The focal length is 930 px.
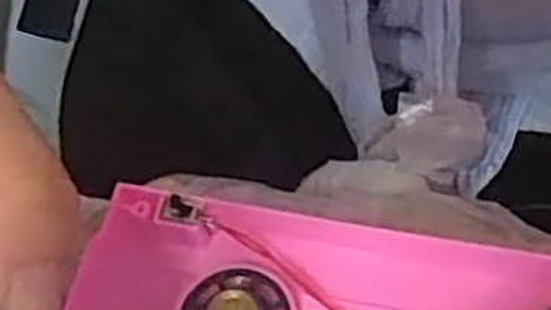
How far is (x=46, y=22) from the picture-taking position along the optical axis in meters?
0.438

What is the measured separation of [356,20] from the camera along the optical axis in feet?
0.926

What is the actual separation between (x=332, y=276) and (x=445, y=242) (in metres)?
0.031

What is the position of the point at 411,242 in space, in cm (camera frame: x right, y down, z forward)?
(3.6, 2.3, 24.1)

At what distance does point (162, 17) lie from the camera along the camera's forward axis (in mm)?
435

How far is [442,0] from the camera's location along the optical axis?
24.9 cm

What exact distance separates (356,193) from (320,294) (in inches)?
1.21

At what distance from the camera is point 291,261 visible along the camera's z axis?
242 mm

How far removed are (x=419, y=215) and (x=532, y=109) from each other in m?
0.130

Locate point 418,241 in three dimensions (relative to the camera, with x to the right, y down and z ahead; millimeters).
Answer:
(38, 23, 241)

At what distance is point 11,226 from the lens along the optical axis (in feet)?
0.558

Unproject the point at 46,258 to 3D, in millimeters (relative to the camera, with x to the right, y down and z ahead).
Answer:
(-41, 19, 173)

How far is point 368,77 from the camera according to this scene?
0.968 ft

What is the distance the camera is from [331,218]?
244mm

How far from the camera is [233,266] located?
0.242 m

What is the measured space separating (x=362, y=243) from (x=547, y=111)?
15.0 cm
